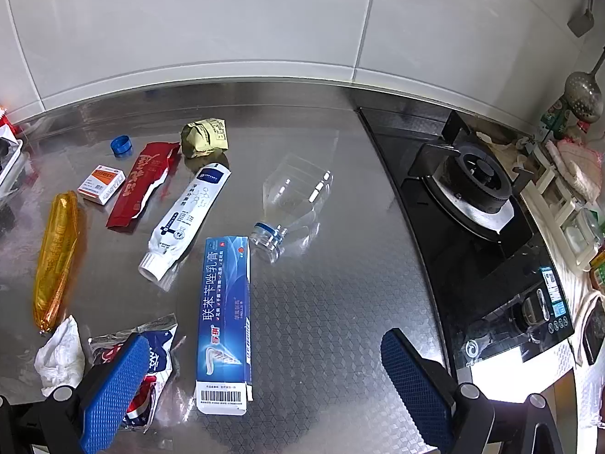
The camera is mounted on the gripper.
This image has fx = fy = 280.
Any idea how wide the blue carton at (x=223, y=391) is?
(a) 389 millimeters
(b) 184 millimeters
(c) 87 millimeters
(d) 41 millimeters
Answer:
(d)
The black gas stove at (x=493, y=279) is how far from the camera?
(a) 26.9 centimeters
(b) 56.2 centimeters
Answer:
(a)
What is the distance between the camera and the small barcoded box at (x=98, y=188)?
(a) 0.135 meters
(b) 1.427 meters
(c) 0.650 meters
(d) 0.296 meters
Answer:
(d)
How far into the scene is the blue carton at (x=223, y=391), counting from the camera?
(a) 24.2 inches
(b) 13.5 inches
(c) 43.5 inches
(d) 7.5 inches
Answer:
(d)
